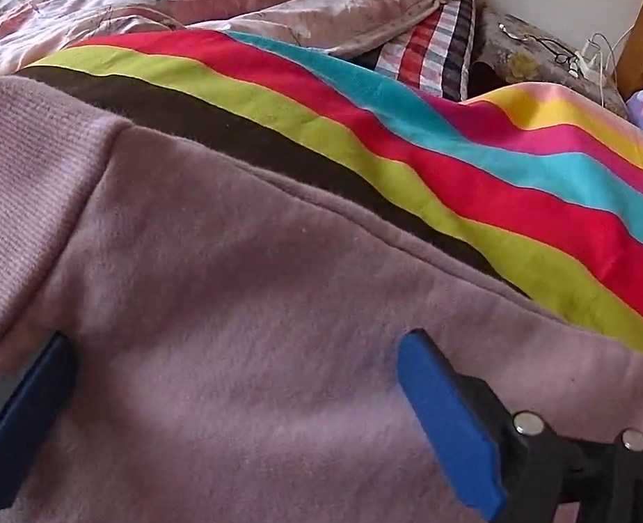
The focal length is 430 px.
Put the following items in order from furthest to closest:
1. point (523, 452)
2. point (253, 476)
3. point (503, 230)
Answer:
point (503, 230) > point (253, 476) > point (523, 452)

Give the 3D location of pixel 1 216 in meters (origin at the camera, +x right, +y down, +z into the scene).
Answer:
(-0.092, -0.012, 0.099)

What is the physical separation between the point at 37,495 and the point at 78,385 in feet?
0.11

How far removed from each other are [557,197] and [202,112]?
226 millimetres

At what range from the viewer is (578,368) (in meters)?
0.13

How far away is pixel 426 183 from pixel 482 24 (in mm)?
1126

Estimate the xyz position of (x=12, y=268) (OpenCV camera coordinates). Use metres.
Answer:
(-0.083, 0.004, 0.095)

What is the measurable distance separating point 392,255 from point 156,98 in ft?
0.42

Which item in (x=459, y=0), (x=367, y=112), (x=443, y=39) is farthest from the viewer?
(x=459, y=0)

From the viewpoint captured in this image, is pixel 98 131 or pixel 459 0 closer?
pixel 98 131

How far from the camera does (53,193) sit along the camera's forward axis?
10.3cm

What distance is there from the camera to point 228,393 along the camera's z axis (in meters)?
0.10

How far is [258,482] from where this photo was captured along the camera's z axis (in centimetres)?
9.4

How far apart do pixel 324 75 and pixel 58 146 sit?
0.721 feet

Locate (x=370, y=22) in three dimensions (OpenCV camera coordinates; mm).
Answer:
(112, -452, 736)

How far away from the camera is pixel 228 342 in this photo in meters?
0.11

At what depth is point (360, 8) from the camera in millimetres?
719

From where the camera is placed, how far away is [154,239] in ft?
0.36

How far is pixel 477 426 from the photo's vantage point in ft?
0.26

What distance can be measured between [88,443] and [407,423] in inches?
3.26

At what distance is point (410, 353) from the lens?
0.11 metres

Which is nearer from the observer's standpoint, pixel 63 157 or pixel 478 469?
pixel 478 469

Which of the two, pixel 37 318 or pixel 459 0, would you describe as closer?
pixel 37 318
